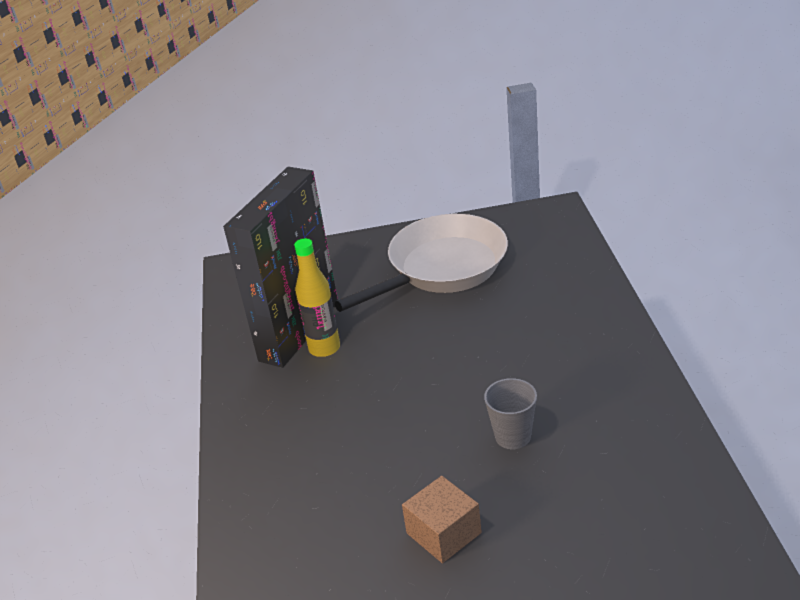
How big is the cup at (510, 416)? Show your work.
Actual span ≈ 11.1 cm
Edge pixels: (510, 378), (510, 448)
Span in pixels = 448 − 378 = 70 px
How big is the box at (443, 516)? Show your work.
Actual span ≈ 10.3 cm
Edge pixels: (414, 539), (469, 497)
Span in pixels = √((469 − 414)² + (539 − 497)²) = 69 px
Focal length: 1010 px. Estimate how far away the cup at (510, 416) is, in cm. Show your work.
Distance from the camera = focal length × actual span ÷ span in pixels = 1010 × 11.1 ÷ 70 = 160.2 cm
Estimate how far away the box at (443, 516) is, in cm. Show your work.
Distance from the camera = focal length × actual span ÷ span in pixels = 1010 × 10.3 ÷ 69 = 150.8 cm
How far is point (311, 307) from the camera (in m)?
1.786
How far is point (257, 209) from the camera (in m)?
1.715
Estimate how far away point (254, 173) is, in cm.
387.2
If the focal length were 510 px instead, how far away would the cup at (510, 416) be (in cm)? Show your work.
Distance from the camera = focal length × actual span ÷ span in pixels = 510 × 11.1 ÷ 70 = 80.9 cm
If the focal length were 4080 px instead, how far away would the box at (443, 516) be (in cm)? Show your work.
Distance from the camera = focal length × actual span ÷ span in pixels = 4080 × 10.3 ÷ 69 = 609.0 cm
